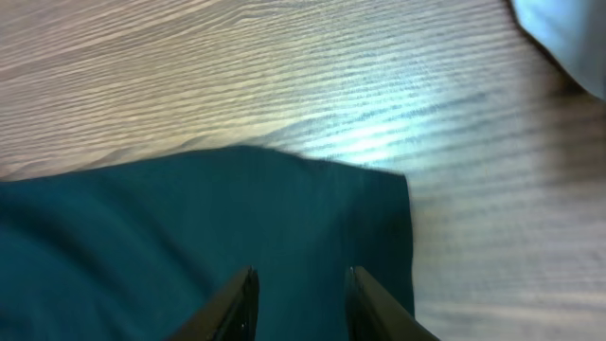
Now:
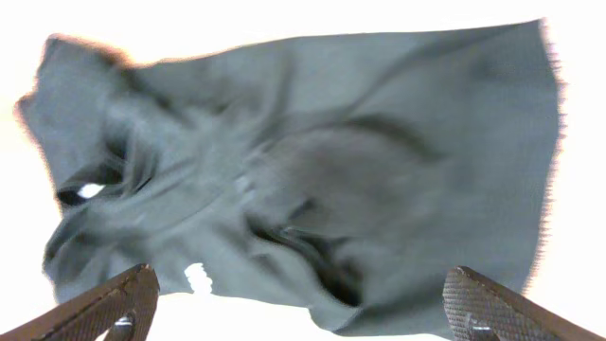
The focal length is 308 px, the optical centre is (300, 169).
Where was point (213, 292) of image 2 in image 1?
out of view
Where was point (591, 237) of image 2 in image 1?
out of view
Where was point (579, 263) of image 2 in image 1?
out of view
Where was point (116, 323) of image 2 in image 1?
on the gripper
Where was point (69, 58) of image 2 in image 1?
out of view
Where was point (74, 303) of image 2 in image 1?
on the gripper
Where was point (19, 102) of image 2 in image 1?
out of view
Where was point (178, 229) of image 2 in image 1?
out of view
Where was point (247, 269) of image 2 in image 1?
out of view
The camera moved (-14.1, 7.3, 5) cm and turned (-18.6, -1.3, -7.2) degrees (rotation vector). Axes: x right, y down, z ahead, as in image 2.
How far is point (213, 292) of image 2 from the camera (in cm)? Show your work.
Same point in image 1: out of view, so can't triangulate
Depth ≈ 27.2 cm
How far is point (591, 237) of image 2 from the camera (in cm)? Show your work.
Same point in image 1: out of view, so can't triangulate
Depth ≈ 18.8 cm
